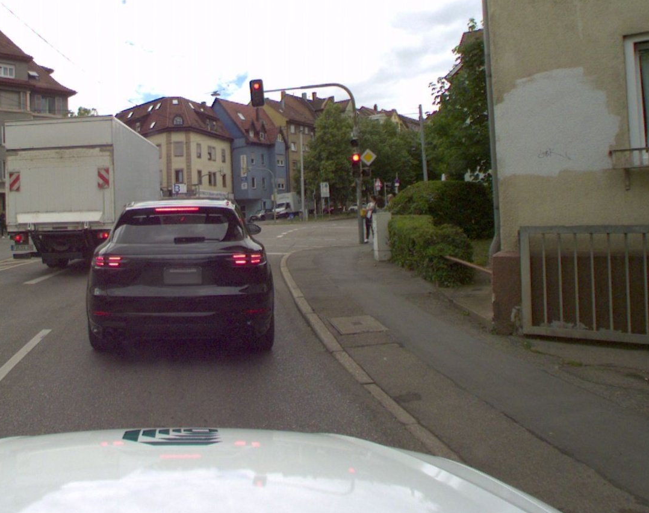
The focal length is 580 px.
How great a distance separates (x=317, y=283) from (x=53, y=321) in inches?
186

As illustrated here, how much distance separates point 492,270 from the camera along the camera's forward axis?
703 cm

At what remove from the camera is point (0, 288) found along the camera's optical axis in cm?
1006

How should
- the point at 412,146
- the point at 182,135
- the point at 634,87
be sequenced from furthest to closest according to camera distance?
1. the point at 412,146
2. the point at 182,135
3. the point at 634,87

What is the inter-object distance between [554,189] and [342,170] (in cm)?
5937

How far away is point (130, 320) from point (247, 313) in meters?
1.13

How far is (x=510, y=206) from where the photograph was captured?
23.2 ft

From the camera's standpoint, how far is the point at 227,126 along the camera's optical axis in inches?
3056

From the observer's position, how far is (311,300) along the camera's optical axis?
8.96 meters

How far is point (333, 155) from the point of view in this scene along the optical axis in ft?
216

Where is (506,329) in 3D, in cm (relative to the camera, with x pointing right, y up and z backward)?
(177, -73, -701)

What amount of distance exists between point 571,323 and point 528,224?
1.05 metres

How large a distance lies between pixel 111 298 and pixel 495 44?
16.3ft

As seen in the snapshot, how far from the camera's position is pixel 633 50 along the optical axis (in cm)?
676

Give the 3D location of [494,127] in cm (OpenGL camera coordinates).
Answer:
(170, 138, -689)

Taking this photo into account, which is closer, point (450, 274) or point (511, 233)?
point (511, 233)

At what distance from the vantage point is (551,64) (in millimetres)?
6850

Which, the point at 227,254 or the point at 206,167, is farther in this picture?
the point at 206,167

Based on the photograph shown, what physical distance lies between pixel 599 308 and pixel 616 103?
2007 mm

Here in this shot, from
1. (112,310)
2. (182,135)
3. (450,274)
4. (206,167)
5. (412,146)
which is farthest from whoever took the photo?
(412,146)

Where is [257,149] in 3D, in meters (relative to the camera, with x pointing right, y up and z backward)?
(-9.44, 14.32, -79.16)

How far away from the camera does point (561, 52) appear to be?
22.3 feet

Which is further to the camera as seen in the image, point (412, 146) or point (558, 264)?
point (412, 146)
